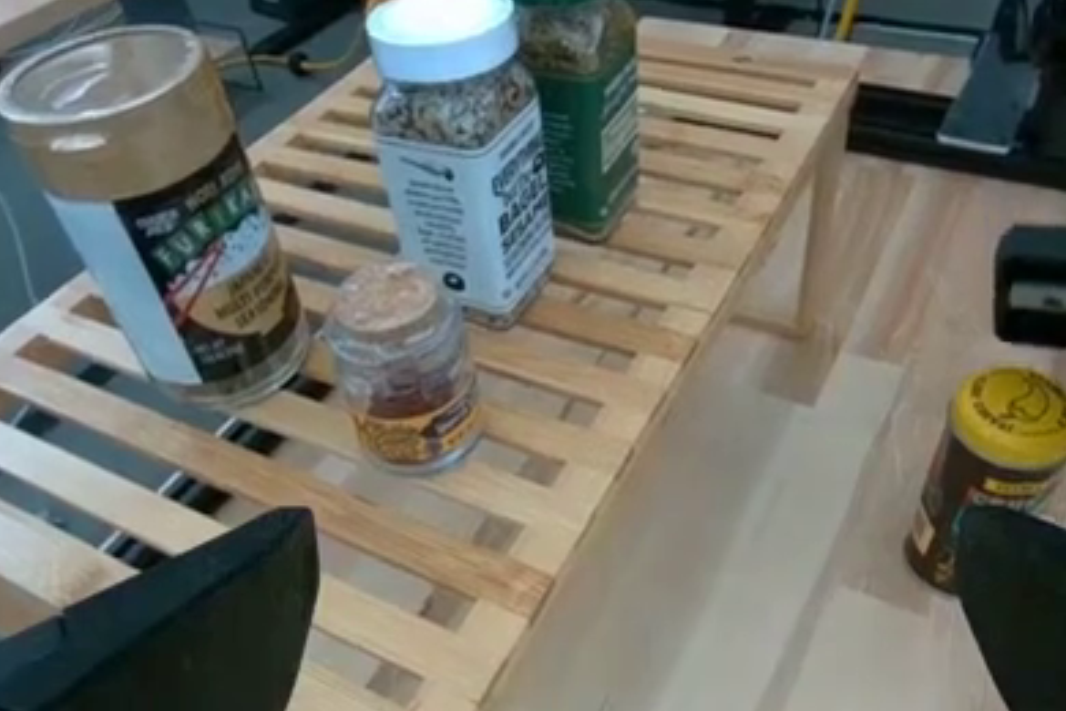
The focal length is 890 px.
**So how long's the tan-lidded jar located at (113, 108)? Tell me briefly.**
Best guess, 12.1 centimetres.

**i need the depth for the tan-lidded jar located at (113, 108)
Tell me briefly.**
23.1 centimetres.

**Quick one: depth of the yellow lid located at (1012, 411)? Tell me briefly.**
Its depth is about 35.7 centimetres.

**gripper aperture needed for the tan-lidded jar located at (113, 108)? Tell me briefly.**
That'd be about 5.6 centimetres.

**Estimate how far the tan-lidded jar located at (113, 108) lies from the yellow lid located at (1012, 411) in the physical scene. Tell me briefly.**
About 33.9 centimetres.

